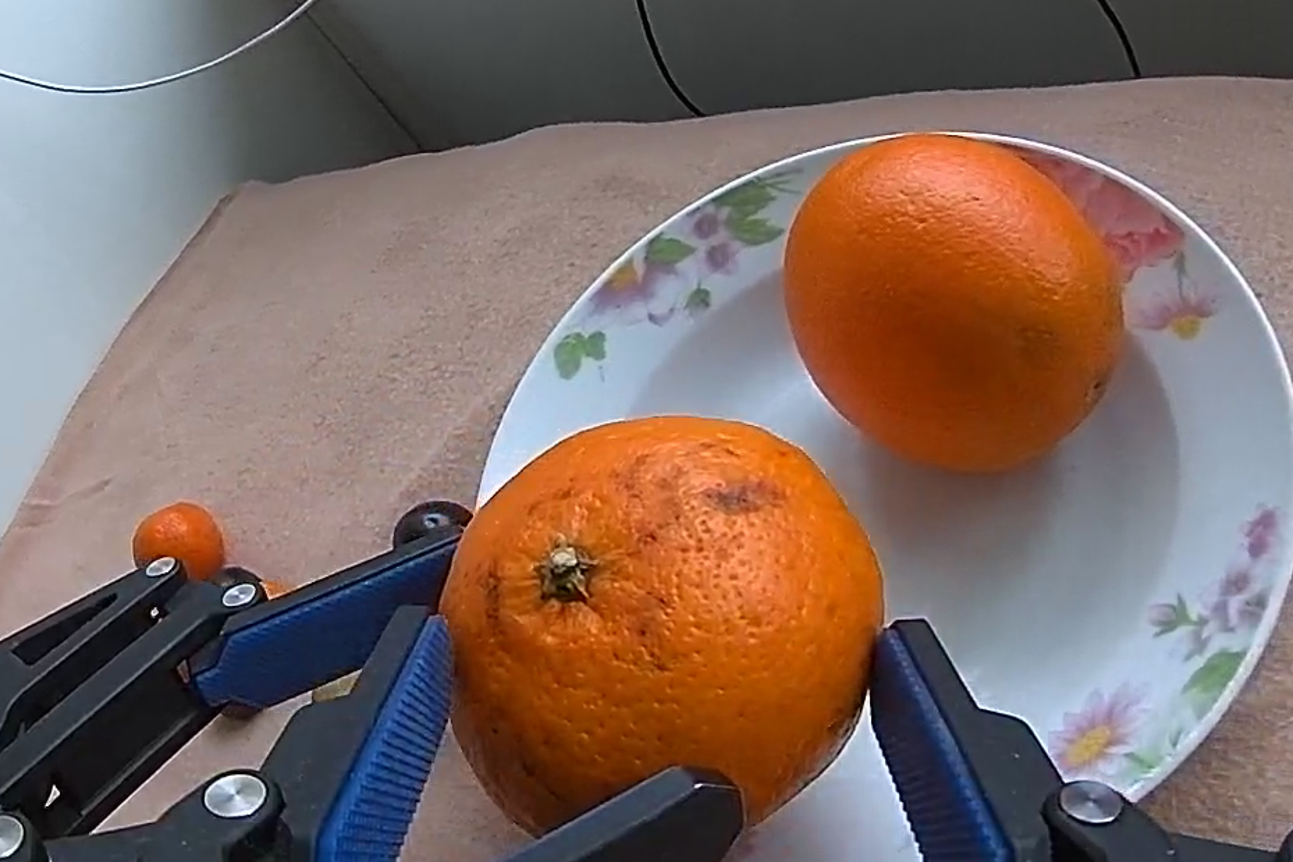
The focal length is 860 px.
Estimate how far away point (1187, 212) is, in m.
0.192
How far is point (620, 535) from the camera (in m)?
0.113
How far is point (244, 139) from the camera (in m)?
0.514
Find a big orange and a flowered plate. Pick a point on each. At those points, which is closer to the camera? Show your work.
Big orange: at (665, 591), depth ≈ 10.8 cm
Flowered plate: at (1100, 591), depth ≈ 14.7 cm
Depths: 10.8 < 14.7
Closer: big orange
